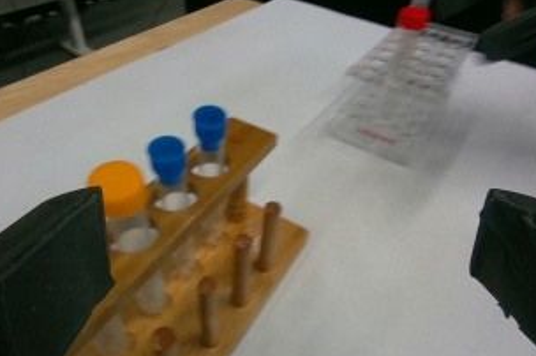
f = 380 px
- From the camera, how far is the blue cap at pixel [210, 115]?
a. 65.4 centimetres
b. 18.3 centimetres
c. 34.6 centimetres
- b
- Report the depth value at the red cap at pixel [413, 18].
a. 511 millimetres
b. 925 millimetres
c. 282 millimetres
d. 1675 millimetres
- c
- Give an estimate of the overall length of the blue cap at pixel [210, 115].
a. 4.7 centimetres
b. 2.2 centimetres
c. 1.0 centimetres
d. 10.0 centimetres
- b
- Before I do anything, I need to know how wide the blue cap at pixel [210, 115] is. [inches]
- 0.5 inches
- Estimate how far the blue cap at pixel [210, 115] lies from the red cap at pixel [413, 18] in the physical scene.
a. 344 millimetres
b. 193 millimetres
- b
